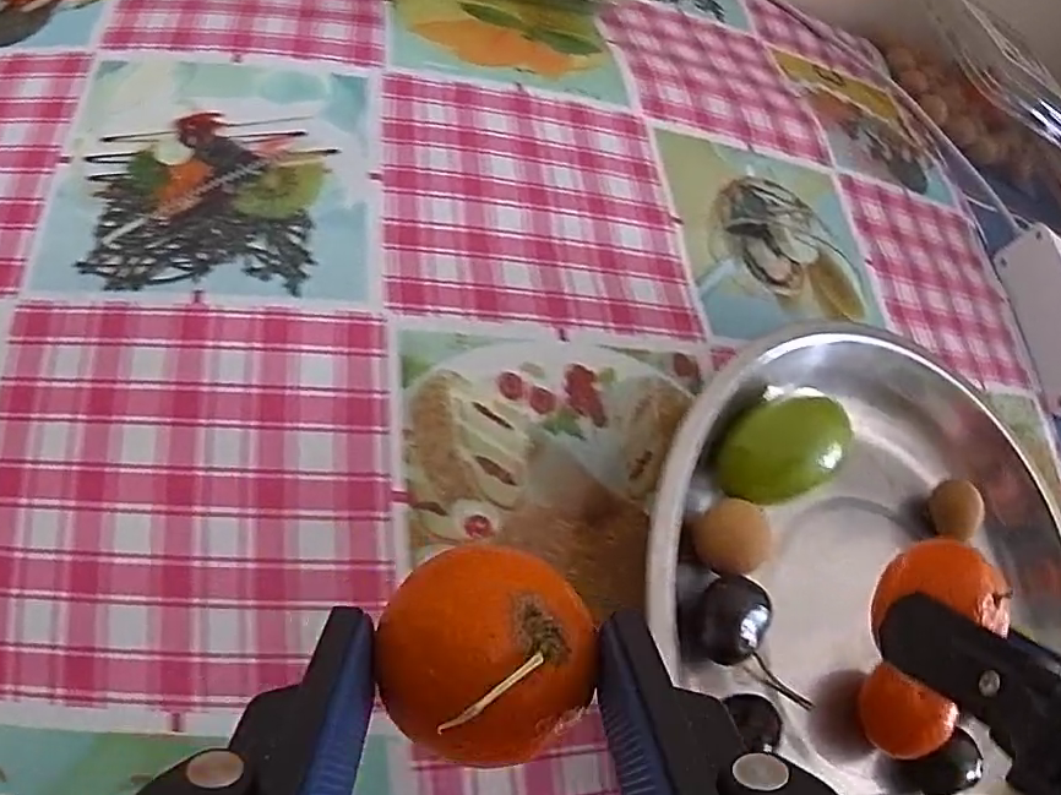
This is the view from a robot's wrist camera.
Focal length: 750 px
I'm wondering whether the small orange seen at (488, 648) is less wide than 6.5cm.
yes
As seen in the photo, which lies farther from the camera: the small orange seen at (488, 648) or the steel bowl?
the steel bowl
